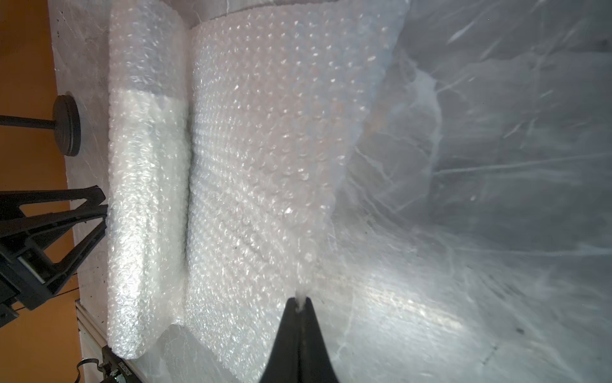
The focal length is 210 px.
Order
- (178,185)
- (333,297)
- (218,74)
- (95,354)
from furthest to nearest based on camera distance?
(95,354), (178,185), (218,74), (333,297)

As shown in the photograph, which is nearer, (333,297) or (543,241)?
(543,241)

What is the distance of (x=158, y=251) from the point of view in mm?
208

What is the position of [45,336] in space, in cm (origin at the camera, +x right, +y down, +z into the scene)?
(-60.6, 33.0, 51.0)

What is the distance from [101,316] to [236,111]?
0.563 meters

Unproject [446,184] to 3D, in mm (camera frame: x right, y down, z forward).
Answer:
(77, -1, 113)

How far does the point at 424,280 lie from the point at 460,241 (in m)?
0.028

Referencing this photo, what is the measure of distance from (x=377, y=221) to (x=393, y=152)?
0.132 feet

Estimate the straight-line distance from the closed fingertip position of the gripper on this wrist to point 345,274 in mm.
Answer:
61

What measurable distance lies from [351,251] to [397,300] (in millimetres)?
37

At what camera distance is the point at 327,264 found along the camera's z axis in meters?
0.154

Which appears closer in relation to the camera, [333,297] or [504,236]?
[504,236]

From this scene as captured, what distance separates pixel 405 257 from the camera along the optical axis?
0.126 m

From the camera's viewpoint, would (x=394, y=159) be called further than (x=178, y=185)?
No

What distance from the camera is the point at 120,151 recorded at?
0.617ft

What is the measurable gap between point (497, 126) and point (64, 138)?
0.650m

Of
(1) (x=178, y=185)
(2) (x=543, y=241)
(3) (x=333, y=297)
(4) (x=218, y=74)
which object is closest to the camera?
(2) (x=543, y=241)

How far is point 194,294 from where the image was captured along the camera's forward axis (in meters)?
0.239

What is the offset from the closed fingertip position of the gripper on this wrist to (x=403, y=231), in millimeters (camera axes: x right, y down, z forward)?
(60, -27, 31)

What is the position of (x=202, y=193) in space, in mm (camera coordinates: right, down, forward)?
(-93, 5, 205)

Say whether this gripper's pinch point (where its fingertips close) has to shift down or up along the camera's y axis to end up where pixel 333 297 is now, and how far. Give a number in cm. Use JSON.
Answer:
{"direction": "down", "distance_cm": 2.3}

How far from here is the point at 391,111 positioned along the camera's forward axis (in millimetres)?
124

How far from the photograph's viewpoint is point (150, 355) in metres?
0.336

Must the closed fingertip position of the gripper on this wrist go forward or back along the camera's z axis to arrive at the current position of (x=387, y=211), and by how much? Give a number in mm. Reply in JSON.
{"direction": "forward", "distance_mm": 35}

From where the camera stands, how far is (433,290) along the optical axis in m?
0.120

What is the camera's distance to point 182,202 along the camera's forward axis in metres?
0.217

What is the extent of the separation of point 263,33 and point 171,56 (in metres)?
0.099
